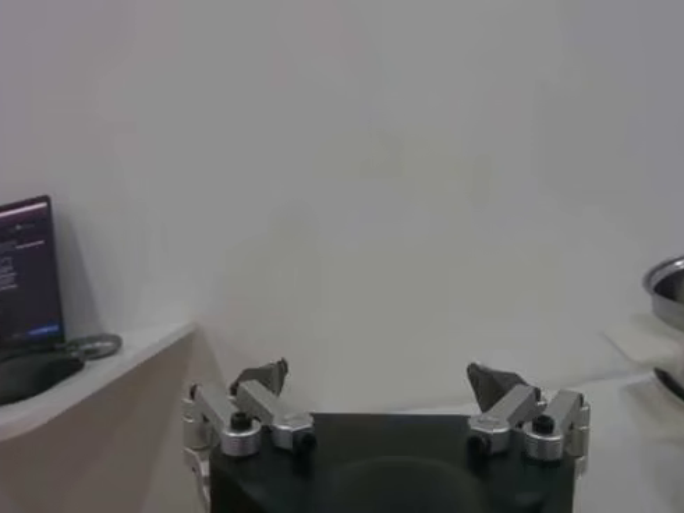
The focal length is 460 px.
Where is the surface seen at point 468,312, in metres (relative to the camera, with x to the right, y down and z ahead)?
(0.197, 0.087, 0.702)

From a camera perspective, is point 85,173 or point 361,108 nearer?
point 361,108

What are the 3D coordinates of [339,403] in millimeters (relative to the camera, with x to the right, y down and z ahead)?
(-4, 245, 764)

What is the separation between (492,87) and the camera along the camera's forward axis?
25.77 inches

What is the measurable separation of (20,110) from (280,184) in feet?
1.61

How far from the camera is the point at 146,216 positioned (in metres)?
0.79

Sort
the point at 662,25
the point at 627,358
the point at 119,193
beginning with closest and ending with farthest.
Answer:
the point at 627,358
the point at 662,25
the point at 119,193

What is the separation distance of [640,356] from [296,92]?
589mm

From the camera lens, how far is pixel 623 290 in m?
0.66

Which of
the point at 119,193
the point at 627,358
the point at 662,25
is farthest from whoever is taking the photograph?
the point at 119,193

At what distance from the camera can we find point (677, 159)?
618 millimetres

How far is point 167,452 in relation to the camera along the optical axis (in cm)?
84.6

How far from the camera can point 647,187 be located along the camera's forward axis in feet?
2.07

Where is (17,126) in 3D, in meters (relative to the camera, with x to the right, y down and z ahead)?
(-0.567, -0.228, 0.821)

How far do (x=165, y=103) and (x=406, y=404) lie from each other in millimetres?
629

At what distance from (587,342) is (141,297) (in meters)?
0.74

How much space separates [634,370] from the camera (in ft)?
2.15

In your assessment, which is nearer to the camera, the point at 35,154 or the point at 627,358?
the point at 627,358

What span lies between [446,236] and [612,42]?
1.153 feet

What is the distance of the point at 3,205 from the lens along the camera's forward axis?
2.774ft

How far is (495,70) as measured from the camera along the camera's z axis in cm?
65.1

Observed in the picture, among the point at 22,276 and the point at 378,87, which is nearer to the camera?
the point at 378,87

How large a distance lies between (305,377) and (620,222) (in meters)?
0.54
